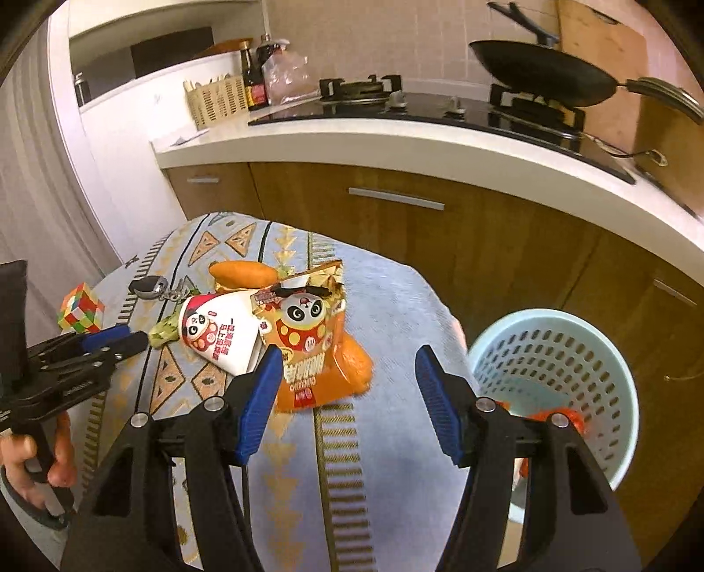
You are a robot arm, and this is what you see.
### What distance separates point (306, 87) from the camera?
Approximately 752 millimetres

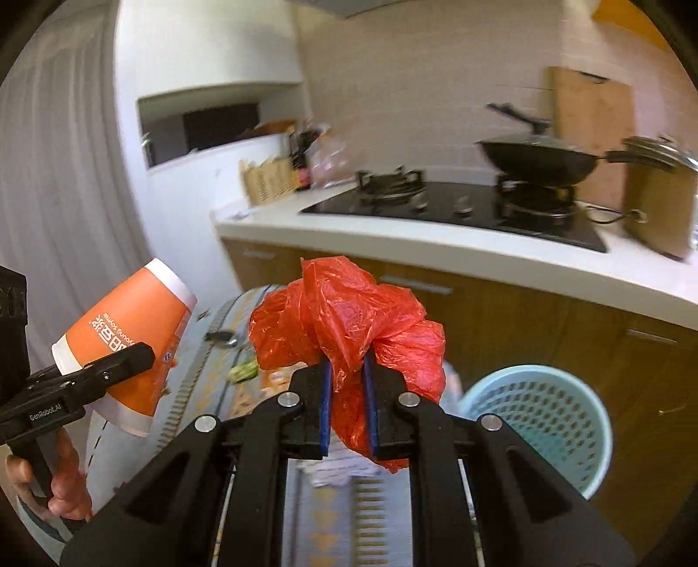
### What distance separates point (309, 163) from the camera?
Approximately 978 millimetres

